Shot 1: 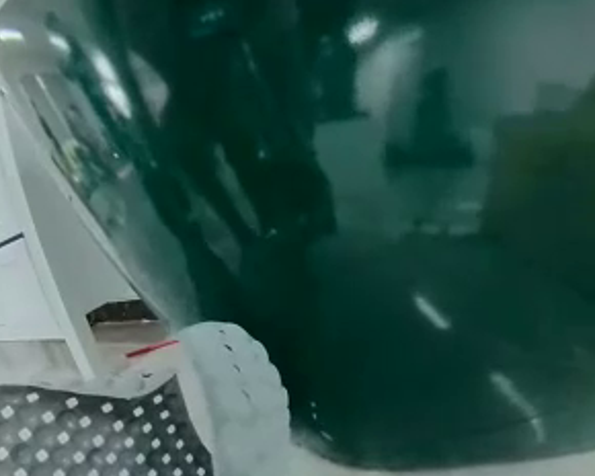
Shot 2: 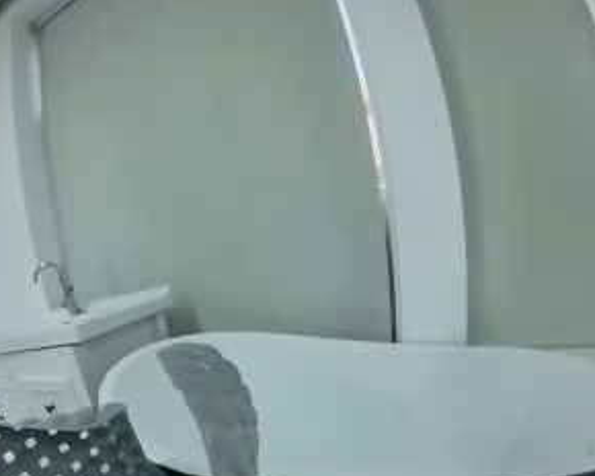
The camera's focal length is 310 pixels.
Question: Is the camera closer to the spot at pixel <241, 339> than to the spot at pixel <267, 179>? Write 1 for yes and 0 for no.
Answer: 1

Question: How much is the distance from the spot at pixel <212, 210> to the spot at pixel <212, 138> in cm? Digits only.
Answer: 29.1

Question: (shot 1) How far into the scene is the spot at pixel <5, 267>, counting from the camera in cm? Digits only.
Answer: 61.3

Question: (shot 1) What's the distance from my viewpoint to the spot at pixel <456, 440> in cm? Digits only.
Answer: 31.7

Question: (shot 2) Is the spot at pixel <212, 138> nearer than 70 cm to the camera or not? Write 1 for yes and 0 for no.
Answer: 0

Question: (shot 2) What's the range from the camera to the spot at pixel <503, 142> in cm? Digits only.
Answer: 109.0

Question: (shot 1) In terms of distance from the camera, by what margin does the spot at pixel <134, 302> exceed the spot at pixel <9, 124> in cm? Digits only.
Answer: 58.4

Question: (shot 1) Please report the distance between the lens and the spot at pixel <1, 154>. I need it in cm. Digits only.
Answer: 54.2

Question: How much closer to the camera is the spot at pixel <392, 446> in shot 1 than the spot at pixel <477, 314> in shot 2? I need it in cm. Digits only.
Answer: 75.9

